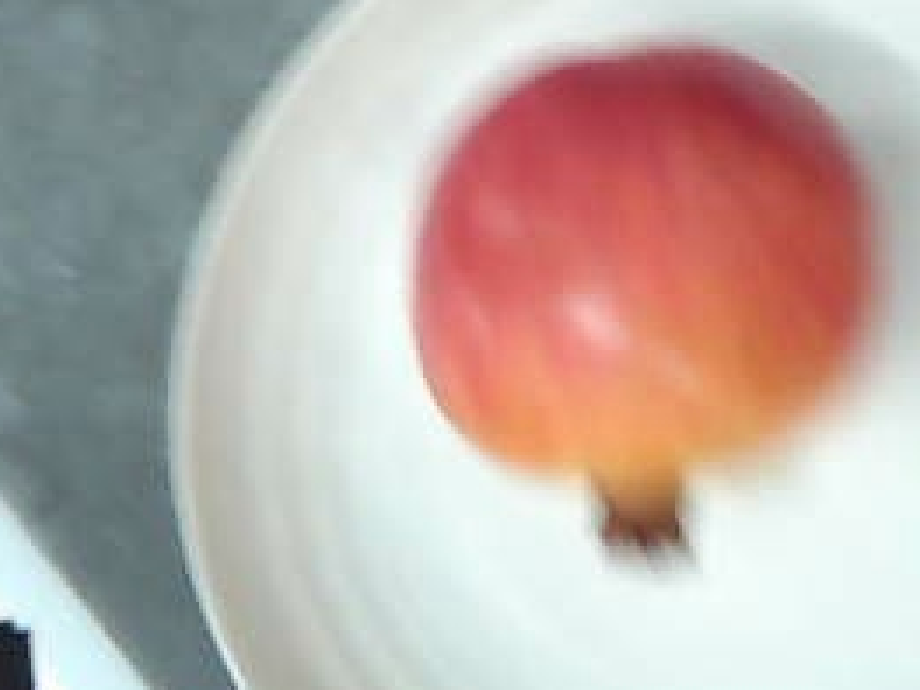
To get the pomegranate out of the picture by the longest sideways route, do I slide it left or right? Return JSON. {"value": "left"}
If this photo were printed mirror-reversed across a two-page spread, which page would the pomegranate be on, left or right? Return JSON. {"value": "left"}
